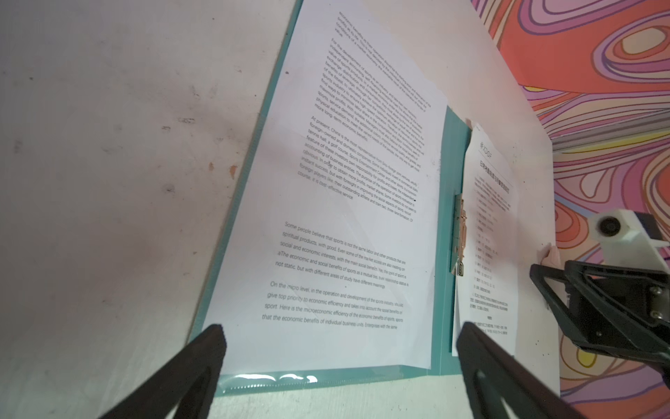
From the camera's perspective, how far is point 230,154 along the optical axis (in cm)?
14.5

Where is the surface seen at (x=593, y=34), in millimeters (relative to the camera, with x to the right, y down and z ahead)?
(492, -309, 448)

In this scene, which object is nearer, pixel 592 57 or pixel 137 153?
pixel 137 153

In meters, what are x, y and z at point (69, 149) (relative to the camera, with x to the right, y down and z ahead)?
(-0.120, -0.023, 0.105)

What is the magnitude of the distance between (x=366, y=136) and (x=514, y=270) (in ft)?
1.295

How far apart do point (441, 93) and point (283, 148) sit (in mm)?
251

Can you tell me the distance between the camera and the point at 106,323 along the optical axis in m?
0.107

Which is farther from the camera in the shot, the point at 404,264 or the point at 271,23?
the point at 404,264

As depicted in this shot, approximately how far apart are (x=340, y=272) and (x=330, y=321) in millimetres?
34

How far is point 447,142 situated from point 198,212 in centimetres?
29.9

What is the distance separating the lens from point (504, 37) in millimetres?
479

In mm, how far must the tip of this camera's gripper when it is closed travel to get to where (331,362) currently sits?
103

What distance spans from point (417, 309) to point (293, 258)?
6.03 inches

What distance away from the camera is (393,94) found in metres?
0.248

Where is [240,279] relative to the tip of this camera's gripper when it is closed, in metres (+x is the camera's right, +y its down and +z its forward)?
(-0.058, -0.009, 0.049)

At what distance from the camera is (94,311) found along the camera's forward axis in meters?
0.106

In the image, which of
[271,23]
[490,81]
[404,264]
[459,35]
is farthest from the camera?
[490,81]

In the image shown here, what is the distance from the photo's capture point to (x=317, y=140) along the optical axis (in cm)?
18.5

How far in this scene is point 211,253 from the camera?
0.444ft

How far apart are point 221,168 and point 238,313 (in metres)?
0.082

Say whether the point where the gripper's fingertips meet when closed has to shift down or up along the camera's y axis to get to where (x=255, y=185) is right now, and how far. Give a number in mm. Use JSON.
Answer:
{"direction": "up", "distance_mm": 63}

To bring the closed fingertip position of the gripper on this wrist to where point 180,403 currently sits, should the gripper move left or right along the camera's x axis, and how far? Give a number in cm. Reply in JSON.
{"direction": "left", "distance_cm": 5.2}

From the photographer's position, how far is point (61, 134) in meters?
0.104

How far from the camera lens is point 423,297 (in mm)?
252

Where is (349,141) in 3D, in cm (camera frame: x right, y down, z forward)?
(1.1, -5.3, 20.6)

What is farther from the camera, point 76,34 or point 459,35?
point 459,35

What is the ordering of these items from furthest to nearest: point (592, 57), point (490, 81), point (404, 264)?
point (592, 57) → point (490, 81) → point (404, 264)
